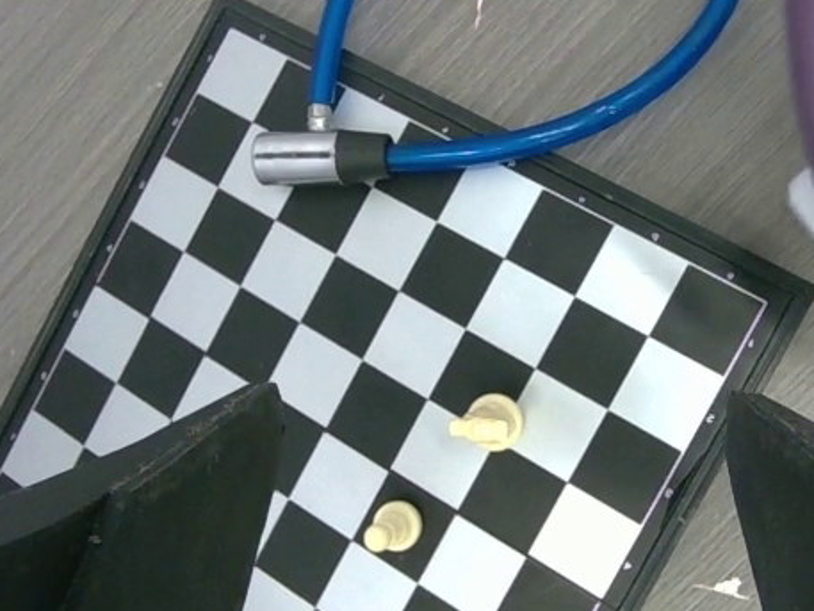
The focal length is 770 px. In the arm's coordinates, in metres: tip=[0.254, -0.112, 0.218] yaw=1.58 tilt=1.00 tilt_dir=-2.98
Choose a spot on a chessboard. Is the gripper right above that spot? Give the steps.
Chessboard: at (597, 276)
Going straight down, the gripper lands at: (599, 394)
Gap right in the image ≈ 0.000 m
Gap up in the image ≈ 0.050 m
Image right, in the arm's axes = (cos(yaw), sin(yaw)) = (cos(1.58), sin(1.58)) = (-0.009, 1.000)
Image up, in the arm's axes = (-sin(yaw), cos(yaw)) = (-1.000, -0.009)
Move = gap right × image right + gap up × image up = 0.000 × (-0.009, 1.000) + 0.050 × (-1.000, -0.009) = (-0.050, 0.000) m
Goal = tip + move = (0.254, -0.112) + (-0.050, 0.000) = (0.204, -0.112) m
Distance to move = √((-0.050)² + 0.000²) = 0.050 m
Lined up (within 0.02 m)? 0.050 ≥ 0.02, so no
